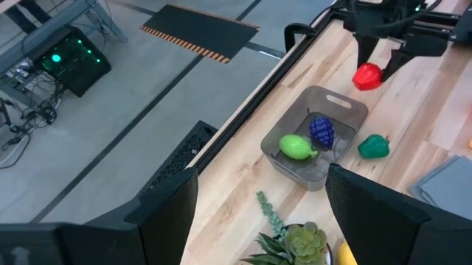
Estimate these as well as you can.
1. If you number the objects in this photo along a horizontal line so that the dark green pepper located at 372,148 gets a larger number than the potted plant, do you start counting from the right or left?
Left
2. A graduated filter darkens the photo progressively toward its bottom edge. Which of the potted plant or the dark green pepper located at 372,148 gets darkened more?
The potted plant
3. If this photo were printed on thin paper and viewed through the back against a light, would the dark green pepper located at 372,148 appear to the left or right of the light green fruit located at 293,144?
Left
